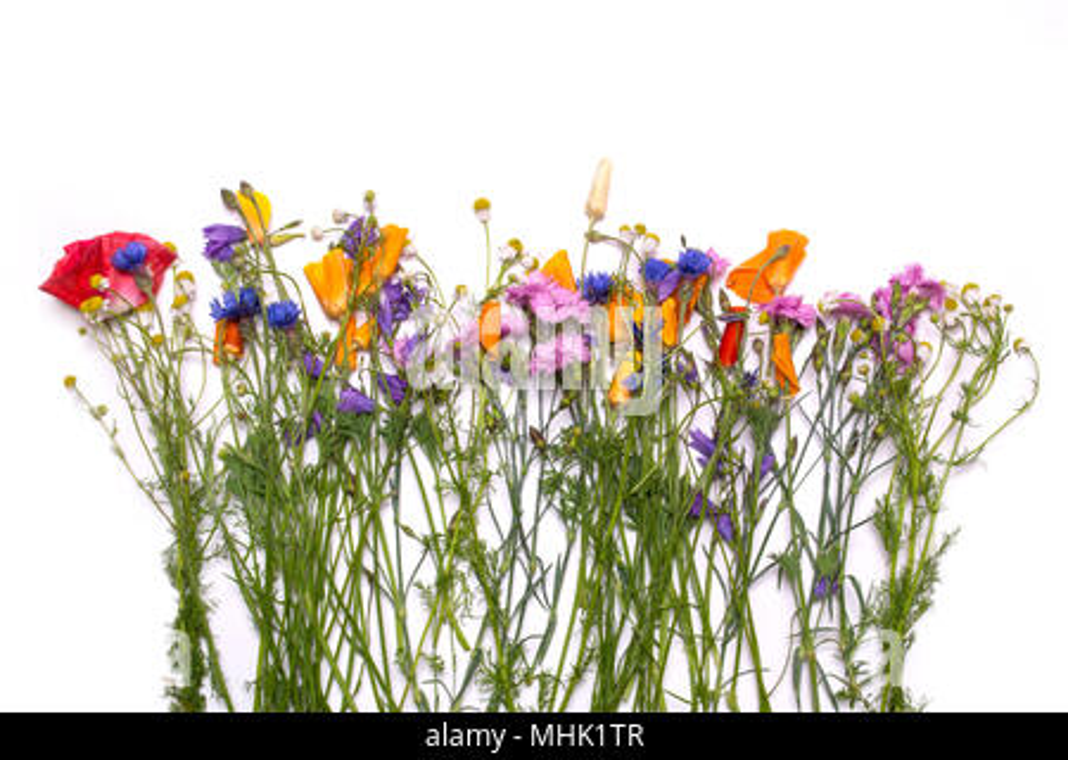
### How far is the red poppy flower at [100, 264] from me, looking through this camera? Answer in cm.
56.9 cm

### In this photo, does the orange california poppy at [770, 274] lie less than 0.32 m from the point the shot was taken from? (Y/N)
N

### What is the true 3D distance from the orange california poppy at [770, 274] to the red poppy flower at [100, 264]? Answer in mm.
365 mm

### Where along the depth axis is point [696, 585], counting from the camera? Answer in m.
0.553 m

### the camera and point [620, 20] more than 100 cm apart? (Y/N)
N

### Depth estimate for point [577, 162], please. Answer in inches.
23.3 in

